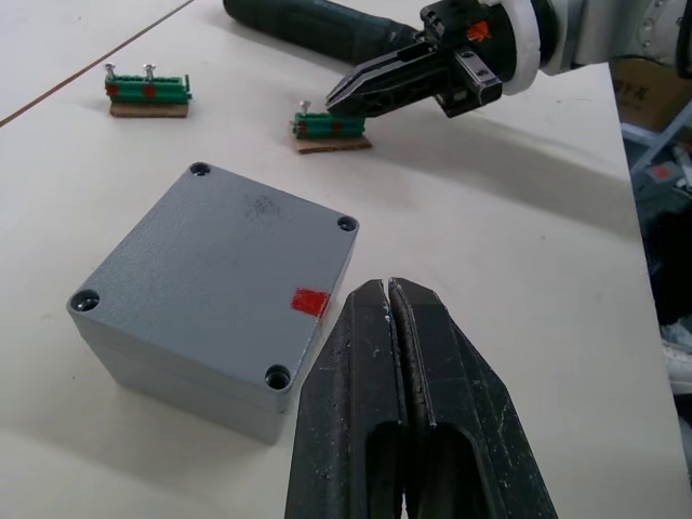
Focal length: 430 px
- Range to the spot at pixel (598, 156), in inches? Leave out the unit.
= 13.2
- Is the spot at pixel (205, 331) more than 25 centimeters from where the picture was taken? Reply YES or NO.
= NO
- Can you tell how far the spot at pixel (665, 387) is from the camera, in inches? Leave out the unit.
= 8.3
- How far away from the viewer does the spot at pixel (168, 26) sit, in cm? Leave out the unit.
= 32.4
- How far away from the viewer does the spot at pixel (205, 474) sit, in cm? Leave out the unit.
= 14.7
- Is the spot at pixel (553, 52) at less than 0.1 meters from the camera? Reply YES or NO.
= NO
